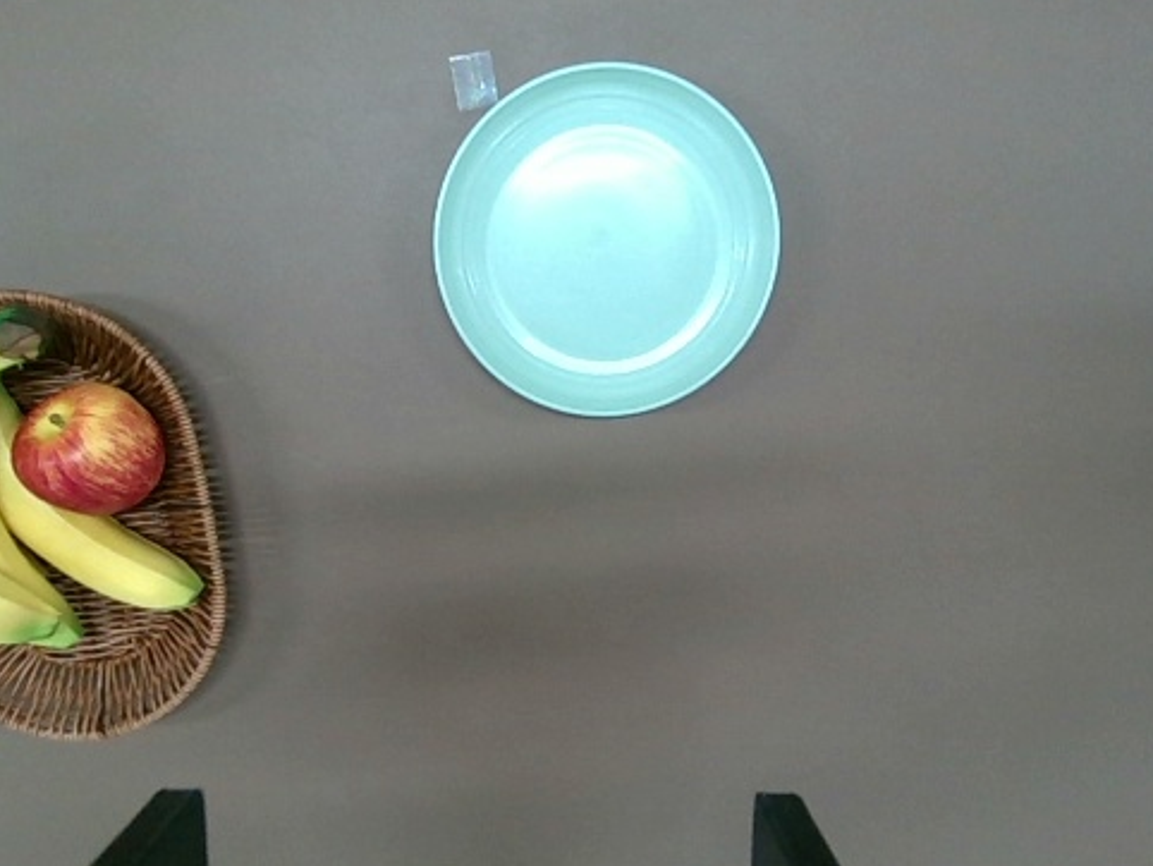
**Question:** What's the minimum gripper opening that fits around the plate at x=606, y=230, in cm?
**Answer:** 19.7

